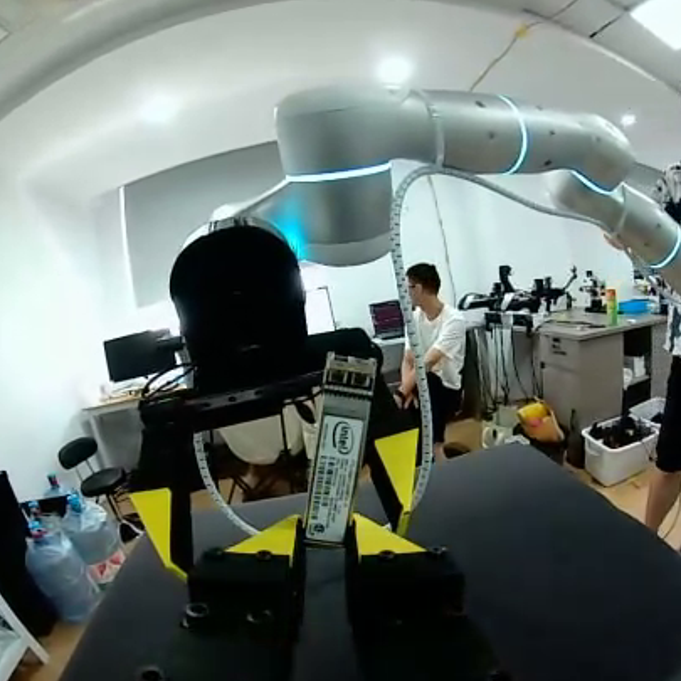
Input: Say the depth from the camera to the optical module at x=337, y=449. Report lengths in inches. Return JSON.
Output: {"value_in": 3.9}
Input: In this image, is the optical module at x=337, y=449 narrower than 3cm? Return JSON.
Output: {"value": true}
